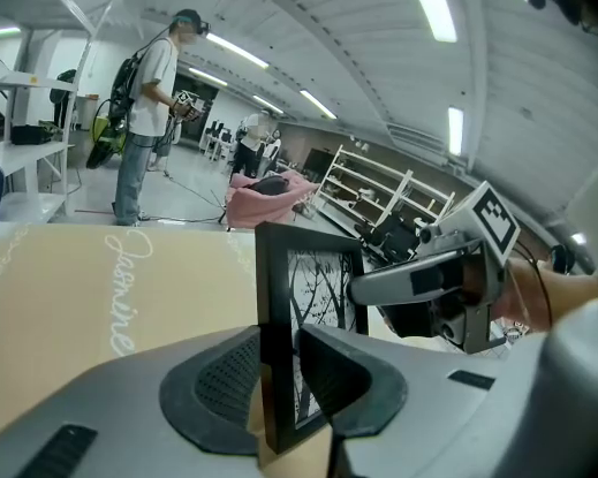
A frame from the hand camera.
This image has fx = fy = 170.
pixel 346,195 distance to camera: 457 cm
pixel 387,220 distance to camera: 351 cm
pixel 125,166 distance to camera: 82 cm
pixel 308,295 distance to camera: 12 cm
pixel 348,229 distance to camera: 432 cm
pixel 187,169 distance to camera: 312 cm
pixel 308,295 distance from pixel 387,220: 389 cm
estimated depth of pixel 350,275: 16 cm
